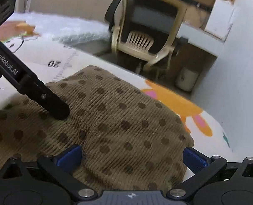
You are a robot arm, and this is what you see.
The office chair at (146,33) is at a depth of 105.1 centimetres.
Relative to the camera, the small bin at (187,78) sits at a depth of 180.3 centimetres.
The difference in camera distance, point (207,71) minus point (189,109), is 110.2 centimetres.
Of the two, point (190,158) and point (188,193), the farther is point (190,158).
